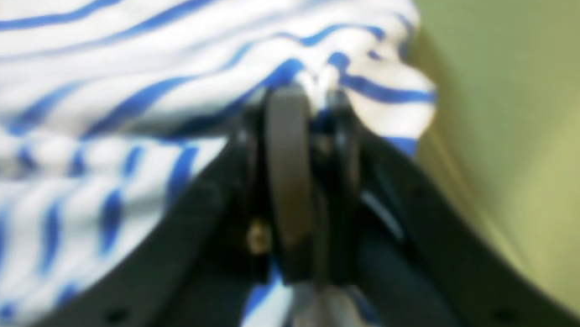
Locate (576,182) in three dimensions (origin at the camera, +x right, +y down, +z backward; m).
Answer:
(0.099, 0.007, -0.154)

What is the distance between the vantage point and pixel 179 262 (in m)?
0.069

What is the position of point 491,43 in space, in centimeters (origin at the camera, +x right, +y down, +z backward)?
(7.6, -4.5, -16.9)

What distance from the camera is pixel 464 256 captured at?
67 mm

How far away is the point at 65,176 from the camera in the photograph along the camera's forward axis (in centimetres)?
15.3

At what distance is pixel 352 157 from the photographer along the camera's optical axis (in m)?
0.096

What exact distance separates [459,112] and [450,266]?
11.0 centimetres

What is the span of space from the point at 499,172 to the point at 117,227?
128mm

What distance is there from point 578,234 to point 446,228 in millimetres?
105

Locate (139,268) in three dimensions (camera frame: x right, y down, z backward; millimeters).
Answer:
(-22, 15, -69)

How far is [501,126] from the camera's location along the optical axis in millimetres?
161

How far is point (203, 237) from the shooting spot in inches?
2.94

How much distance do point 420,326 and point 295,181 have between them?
3.9 centimetres

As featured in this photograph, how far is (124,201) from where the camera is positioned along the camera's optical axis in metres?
0.145

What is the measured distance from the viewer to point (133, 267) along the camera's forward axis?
0.225 ft

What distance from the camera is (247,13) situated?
0.161 m

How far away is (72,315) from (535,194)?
146 mm
